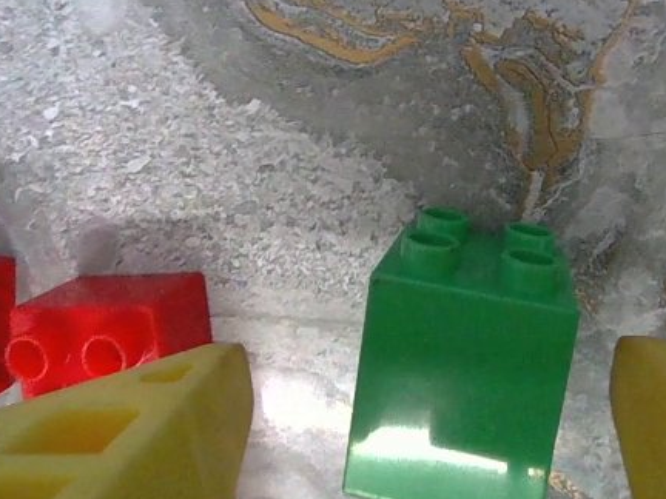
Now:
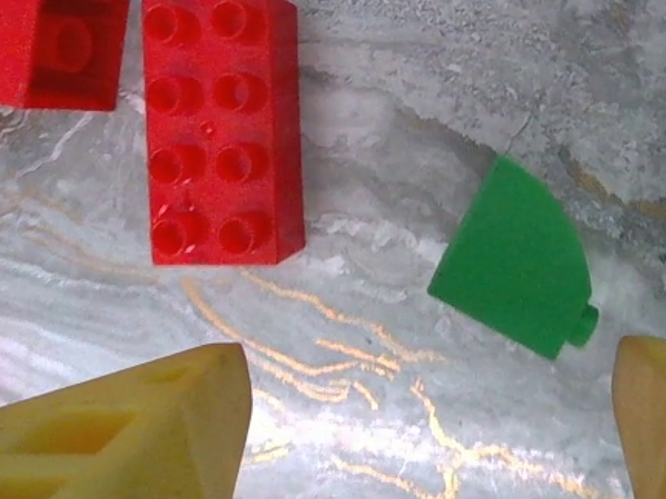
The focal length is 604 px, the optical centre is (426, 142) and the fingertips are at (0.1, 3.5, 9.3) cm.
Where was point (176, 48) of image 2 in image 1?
[53, 378]
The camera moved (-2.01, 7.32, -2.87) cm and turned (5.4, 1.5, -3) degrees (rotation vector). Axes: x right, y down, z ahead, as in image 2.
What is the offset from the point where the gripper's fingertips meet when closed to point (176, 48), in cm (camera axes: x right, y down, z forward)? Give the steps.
Same point in image 1: (53, 378)
Lens distortion: small
Without the rotation = (53, 378) rotated by (-5.4, -1.5, 3) degrees = (0, 429)
Parallax in y = 429 - 48 = 381 px
Pixels from centre = 429 - 142 = 287 px
Depth = (focal length * move down - pixels from centre * move ahead) / parallax = (604 * 7.32 - 287 * (-2.87)) / 381 = (4421.28 - (-823.69)) / 381 = 5244.97 / 381 = 13.8 cm
Right of the camera = (x - centre x) * depth / focal length = (176 - 426) * 13.8 / 604 = -5.7 cm
Down from the camera = (y - centre y) * depth / focal length = (48 - 142) * 13.8 / 604 = -2.1 cm
From the fingertips = (right, down, depth) - fingertips = (-5.7, -2.1, 13.8) - (0.1, 3.5, 9.3) = (-5.8, -5.6, 4.5) cm
If I closed now, would that point be between the fingertips? no
